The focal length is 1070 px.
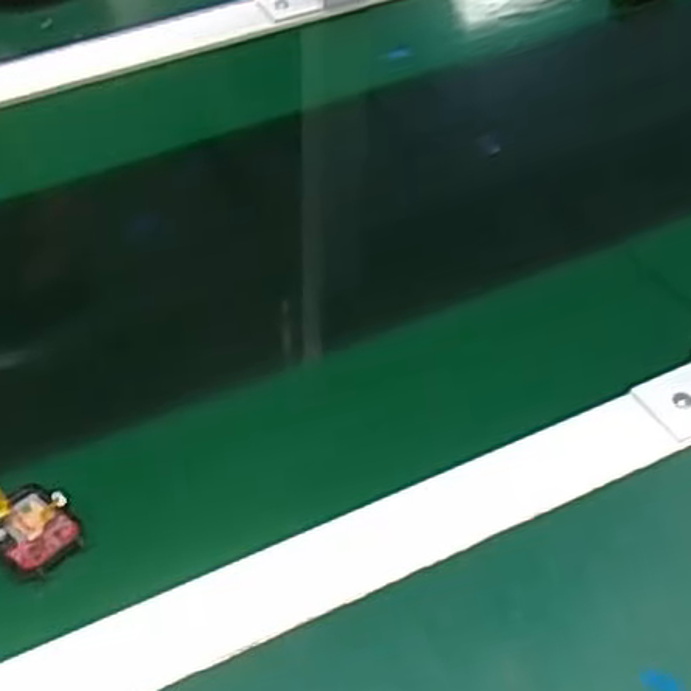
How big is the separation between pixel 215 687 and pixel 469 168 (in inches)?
24.69

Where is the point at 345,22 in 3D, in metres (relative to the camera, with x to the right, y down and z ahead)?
(-0.001, -0.239, 0.815)

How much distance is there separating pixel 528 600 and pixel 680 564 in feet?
0.23

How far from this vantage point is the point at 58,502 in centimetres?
48.1

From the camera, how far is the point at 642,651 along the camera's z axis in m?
0.45

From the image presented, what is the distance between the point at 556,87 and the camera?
0.90 metres

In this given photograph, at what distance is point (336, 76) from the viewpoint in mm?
837

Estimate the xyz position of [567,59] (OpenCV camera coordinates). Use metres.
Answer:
(0.178, -0.229, 0.888)

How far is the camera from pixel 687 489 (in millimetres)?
503

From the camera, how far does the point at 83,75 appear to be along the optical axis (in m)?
0.73

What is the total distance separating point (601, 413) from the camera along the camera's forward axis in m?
0.54

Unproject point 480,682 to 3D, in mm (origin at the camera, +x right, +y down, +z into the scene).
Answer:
(55, 139, 434)

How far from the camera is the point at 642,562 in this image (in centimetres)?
47.8

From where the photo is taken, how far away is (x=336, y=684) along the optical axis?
429 millimetres
